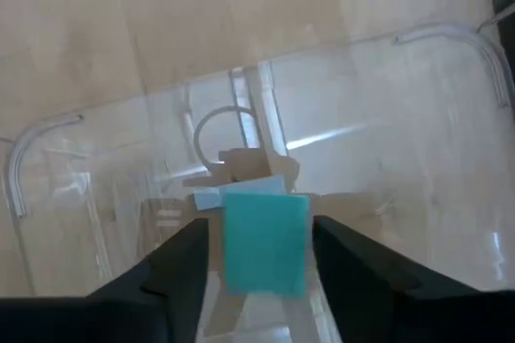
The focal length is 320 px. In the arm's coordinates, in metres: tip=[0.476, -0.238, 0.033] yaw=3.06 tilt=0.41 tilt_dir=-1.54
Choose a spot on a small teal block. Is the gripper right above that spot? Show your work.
Small teal block: at (277, 251)
Going straight down, the gripper lands at: (256, 223)
Gap right in the picture ≈ 0.008 m
Gap up in the picture ≈ -0.010 m
Picture right, in the arm's axes = (cos(yaw), sin(yaw)) = (cos(3.06), sin(3.06)) = (-0.997, 0.082)
Picture up, in the arm's axes = (-sin(yaw), cos(yaw)) = (-0.082, -0.997)
Move = gap right × picture right + gap up × picture up = 0.008 × (-0.997, 0.082) + (-0.010) × (-0.082, -0.997) = (-0.007, 0.011) m
Target = tip + move = (0.476, -0.238) + (-0.007, 0.011) = (0.469, -0.227) m
Length of the move = √((-0.007)² + 0.011²) = 0.013 m
Lined up (within 0.02 m)? 0.013 < 0.02, so yes
